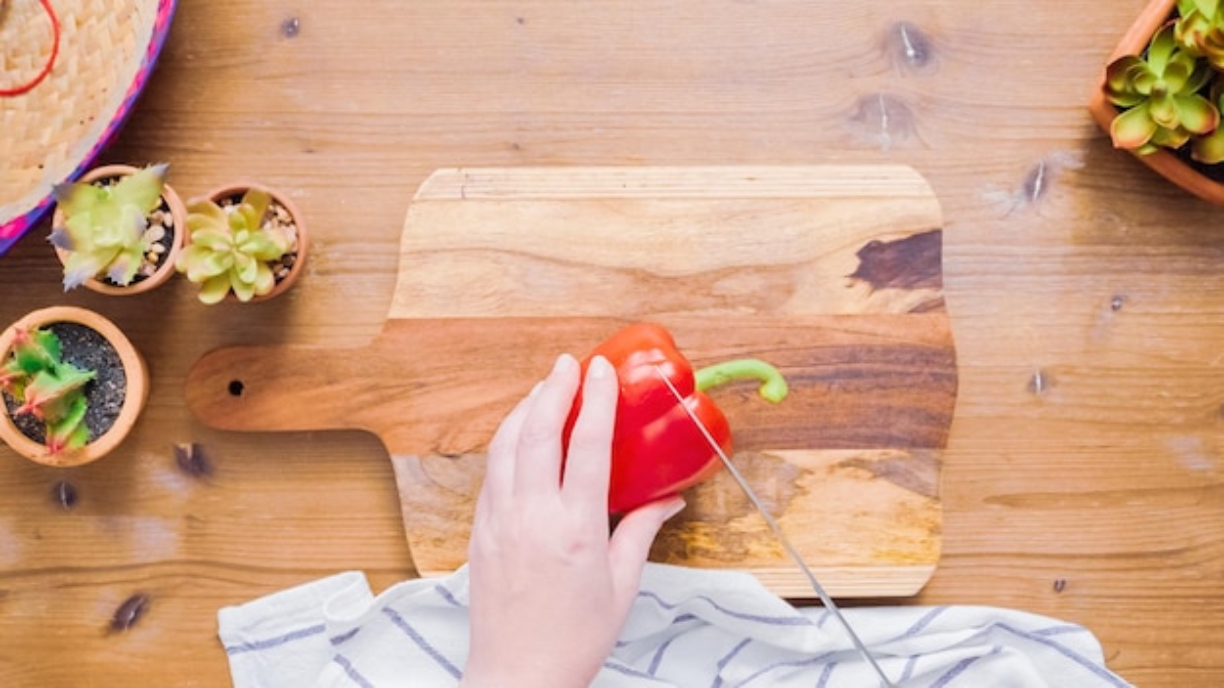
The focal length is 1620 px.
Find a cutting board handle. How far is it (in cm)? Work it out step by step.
Position in the image: (280, 387)
Edge pixels: (186, 389), (401, 372)
Size in pixels = √((401 - 186)² + (389 - 372)²) = 216 px
Real size ≈ 12.3 cm
Depth = focal length × real size / size in pixels = 1620 × 12.3 / 216 = 92.2 cm
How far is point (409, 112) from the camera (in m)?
0.953
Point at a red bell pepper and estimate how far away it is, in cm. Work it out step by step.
Position in the image: (661, 417)
Edge pixels: (624, 513), (687, 360)
Size in pixels = √((687 - 624)² + (513 - 360)²) = 165 px
Real size ≈ 8.9 cm
Depth = focal length × real size / size in pixels = 1620 × 8.9 / 165 = 87.4 cm
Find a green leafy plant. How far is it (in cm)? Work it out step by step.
Position in the image: (108, 225)
Edge pixels: (65, 290), (163, 165)
Size in pixels = √((163 - 65)² + (290 - 165)²) = 159 px
Real size ≈ 8.3 cm
Depth = focal length × real size / size in pixels = 1620 × 8.3 / 159 = 84.6 cm
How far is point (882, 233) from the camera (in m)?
0.925
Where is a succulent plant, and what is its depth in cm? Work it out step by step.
Position in the image: (1160, 96)
Edge pixels: (1148, 151), (1172, 24)
Size in pixels = √((1172 - 1148)² + (151 - 24)²) = 129 px
Real size ≈ 7.1 cm
Depth = focal length × real size / size in pixels = 1620 × 7.1 / 129 = 89.2 cm
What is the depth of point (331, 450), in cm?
94.8
